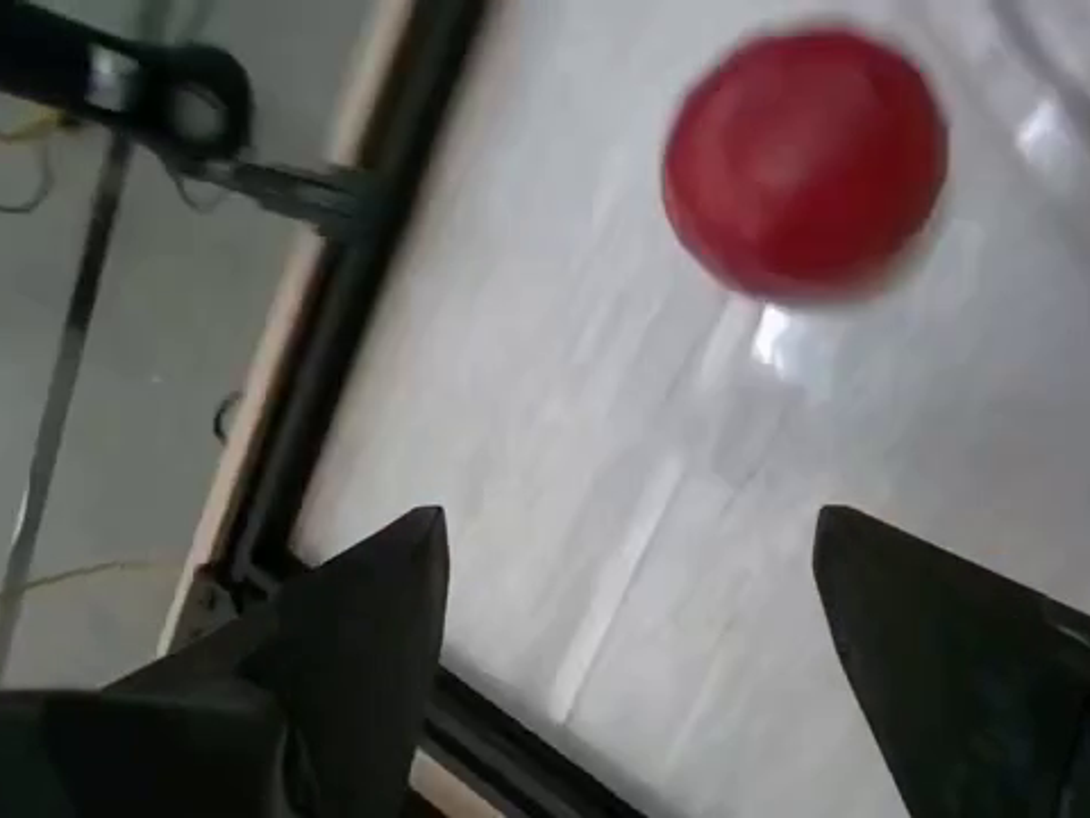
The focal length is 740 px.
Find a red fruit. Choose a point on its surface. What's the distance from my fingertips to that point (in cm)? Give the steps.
Where the fingertips would meet: pixel (631, 545), depth ≈ 11.0 cm
Red fruit: pixel (802, 157), depth ≈ 16.7 cm
Ahead = object depth - fingertip depth = 16.7 - 11.0 = 5.7 cm
Right of the fingertips ≈ 4.5 cm
Down from the fingertips ≈ -7.8 cm
Total distance = √(ahead² + right² + down²) = √(5.7² + 4.5² + (-7.8)²) = 10.7 cm
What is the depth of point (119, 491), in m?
1.64
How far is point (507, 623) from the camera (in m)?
0.28
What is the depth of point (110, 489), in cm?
165.3
